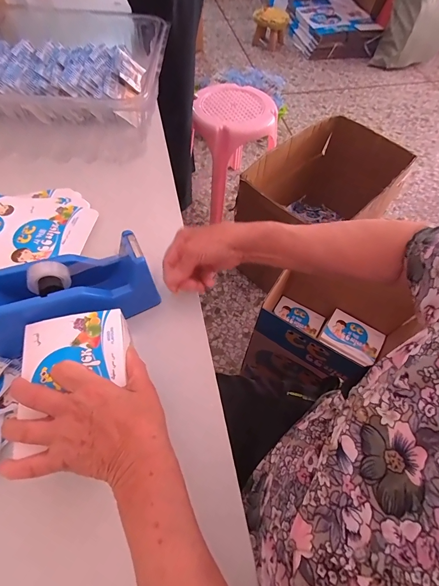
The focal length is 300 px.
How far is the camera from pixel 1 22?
67.5cm

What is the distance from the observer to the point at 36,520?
56.6 cm

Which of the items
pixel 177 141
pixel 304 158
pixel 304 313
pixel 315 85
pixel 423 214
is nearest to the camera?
pixel 304 313

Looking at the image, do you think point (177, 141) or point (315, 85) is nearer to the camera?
point (177, 141)

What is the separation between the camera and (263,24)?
87.82 inches

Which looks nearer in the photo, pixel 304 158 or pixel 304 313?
pixel 304 313

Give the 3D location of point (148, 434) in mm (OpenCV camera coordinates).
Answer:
(-59, 118, 254)

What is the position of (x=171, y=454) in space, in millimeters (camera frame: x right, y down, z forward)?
(-40, 133, 251)

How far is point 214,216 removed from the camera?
133.4 centimetres

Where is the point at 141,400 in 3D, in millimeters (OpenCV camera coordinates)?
(-71, 98, 276)

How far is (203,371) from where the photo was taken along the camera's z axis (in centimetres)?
39.5

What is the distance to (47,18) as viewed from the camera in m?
0.664

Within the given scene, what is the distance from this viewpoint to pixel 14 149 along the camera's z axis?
56.1 centimetres

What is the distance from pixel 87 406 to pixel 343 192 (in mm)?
1325

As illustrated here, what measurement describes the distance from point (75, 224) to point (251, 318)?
0.779 meters

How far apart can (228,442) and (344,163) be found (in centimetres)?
117.6

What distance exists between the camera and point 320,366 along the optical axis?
26.24 inches

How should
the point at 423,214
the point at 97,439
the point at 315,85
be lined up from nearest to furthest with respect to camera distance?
the point at 97,439 → the point at 423,214 → the point at 315,85

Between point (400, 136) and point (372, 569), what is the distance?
225.2cm

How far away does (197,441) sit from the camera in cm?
34.9

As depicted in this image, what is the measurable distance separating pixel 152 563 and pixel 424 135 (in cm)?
242.4

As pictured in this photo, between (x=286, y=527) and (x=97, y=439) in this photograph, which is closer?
(x=97, y=439)

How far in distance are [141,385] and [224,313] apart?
2.818ft
